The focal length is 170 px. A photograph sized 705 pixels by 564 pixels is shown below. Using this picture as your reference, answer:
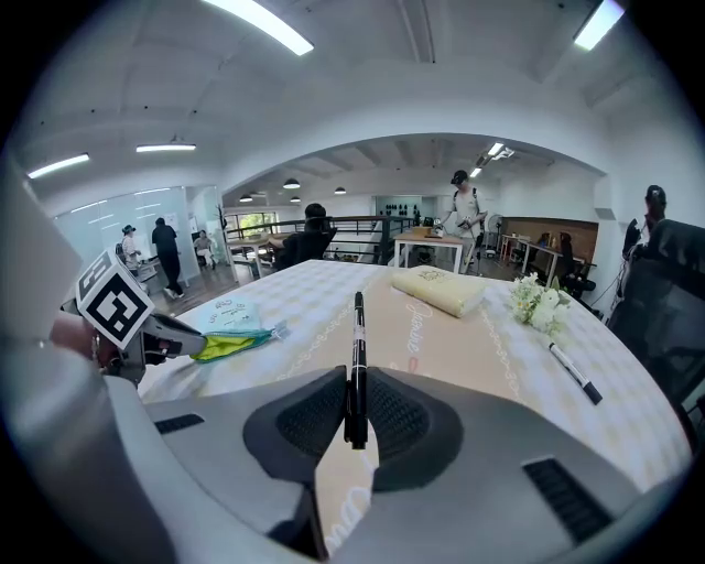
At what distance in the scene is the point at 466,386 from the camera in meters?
0.18

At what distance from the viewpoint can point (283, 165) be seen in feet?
9.44

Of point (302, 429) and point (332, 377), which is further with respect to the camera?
point (332, 377)

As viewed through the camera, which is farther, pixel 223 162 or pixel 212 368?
pixel 223 162

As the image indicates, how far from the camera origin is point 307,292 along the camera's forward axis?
0.48 metres

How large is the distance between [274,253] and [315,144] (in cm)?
217.9

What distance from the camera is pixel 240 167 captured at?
3165mm

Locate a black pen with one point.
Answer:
(358, 332)

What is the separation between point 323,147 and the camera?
2.34 metres

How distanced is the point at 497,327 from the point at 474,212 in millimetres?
2279

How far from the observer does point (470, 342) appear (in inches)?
10.09

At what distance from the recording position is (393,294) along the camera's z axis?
451mm

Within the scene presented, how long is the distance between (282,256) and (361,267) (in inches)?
54.72

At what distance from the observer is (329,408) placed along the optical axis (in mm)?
84

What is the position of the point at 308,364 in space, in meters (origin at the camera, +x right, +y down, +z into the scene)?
(-0.072, 0.119, 0.234)

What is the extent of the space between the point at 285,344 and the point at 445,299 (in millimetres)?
338

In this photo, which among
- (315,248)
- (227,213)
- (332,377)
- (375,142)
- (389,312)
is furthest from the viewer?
(227,213)

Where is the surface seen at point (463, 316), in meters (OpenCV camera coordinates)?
(0.237, 0.069, 0.330)
